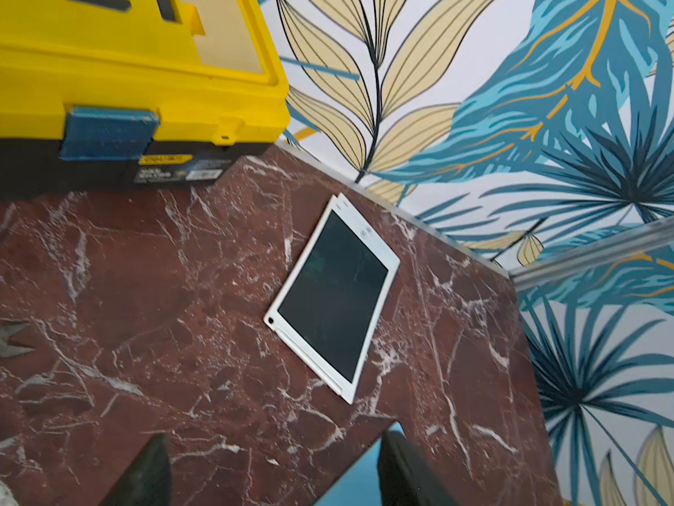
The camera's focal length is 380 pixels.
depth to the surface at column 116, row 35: 24.7 centimetres
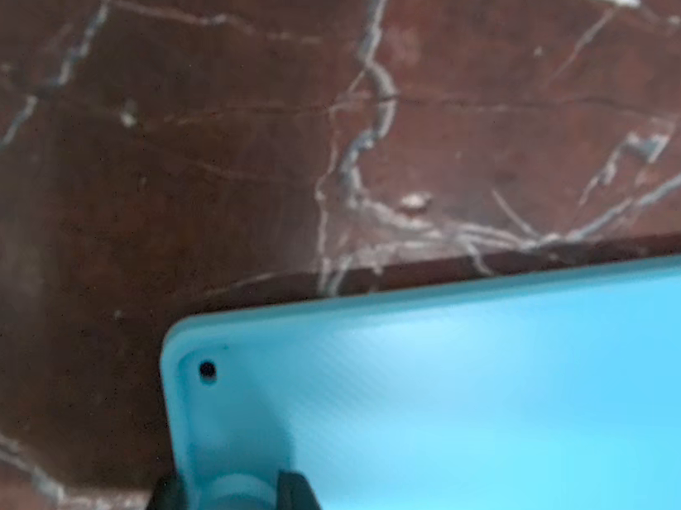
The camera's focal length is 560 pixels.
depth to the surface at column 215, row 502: 10.0 centimetres
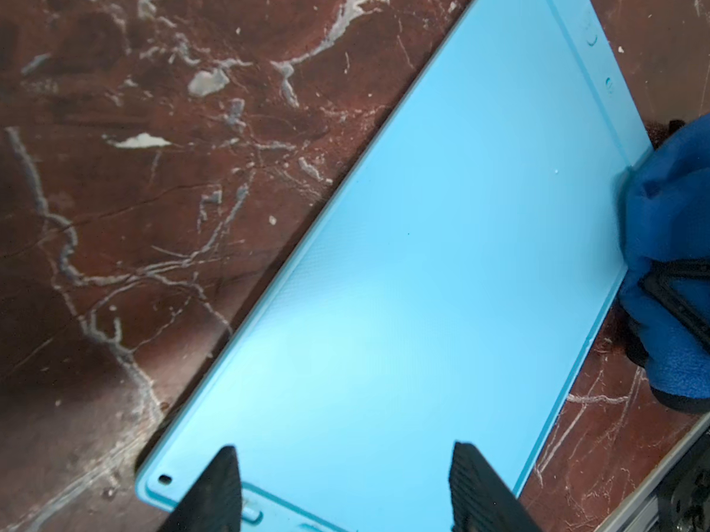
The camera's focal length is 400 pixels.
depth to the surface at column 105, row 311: 12.2 centimetres
